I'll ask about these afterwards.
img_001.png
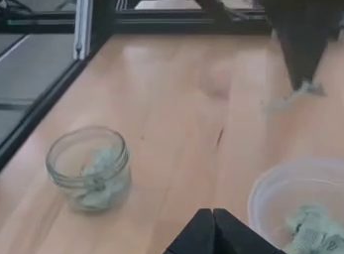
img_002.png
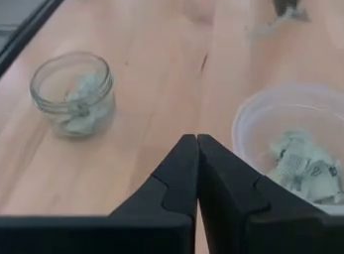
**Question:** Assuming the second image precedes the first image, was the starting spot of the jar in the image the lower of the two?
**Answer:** no

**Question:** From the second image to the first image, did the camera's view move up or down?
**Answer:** up

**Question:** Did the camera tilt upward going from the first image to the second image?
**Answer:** no

